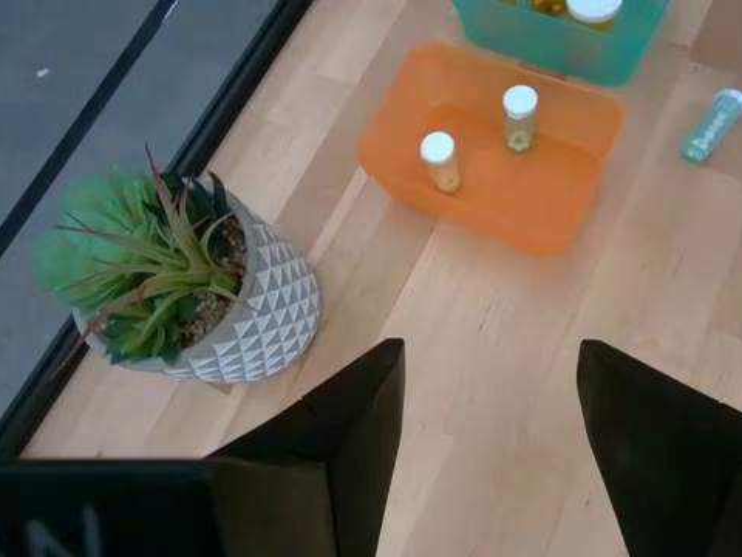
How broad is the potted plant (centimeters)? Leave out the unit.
12.3
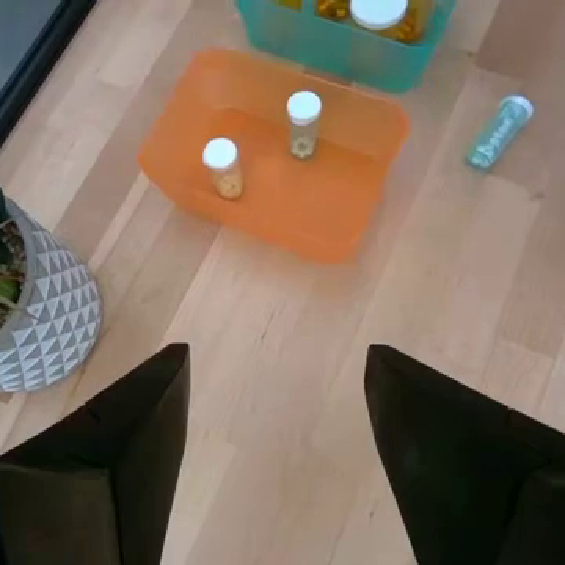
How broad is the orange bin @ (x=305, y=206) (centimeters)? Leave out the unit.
13.3
